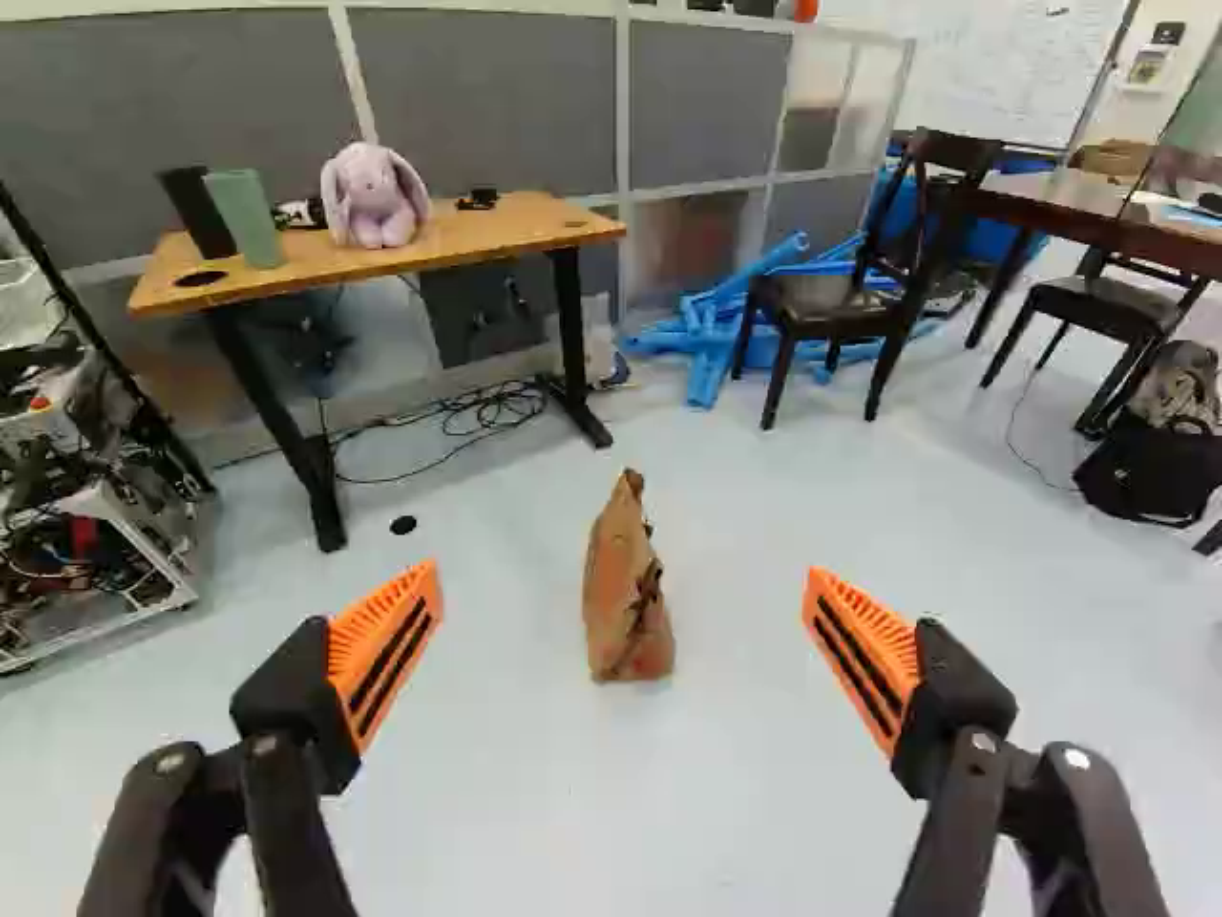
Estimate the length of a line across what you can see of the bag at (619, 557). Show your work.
Actual size ≈ 42.2 cm
Endpoints: (612, 489), (634, 681)
Size in the image = sqrt((634 - 612)^2 + (681 - 489)^2) = 193 px
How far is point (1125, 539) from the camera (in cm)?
133.5
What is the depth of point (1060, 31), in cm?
282.2
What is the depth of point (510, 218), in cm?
126.0
